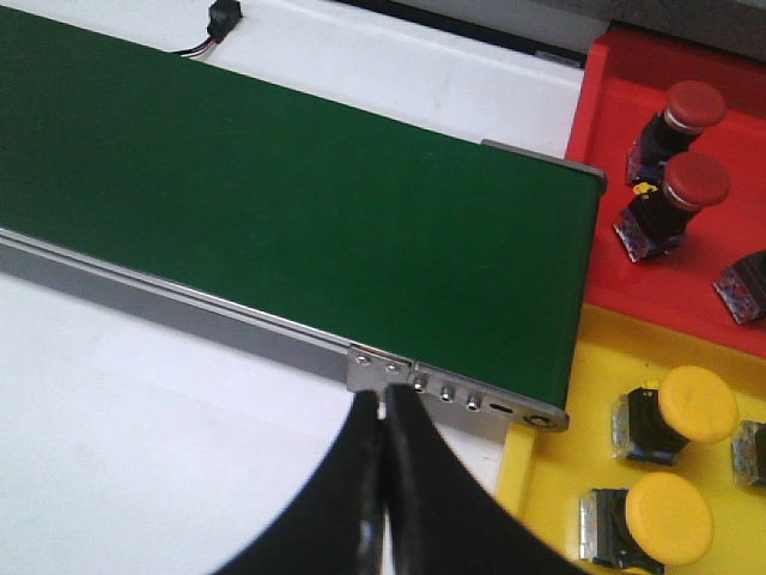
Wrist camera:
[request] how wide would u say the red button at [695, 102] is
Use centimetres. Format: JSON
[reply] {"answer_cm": 3}
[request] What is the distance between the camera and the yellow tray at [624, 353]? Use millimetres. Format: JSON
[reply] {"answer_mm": 374}
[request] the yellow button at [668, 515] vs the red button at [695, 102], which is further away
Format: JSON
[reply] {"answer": "red button"}
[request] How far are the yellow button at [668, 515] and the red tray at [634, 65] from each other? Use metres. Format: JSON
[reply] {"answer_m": 0.36}
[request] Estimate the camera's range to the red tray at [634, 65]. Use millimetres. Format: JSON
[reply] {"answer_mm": 479}
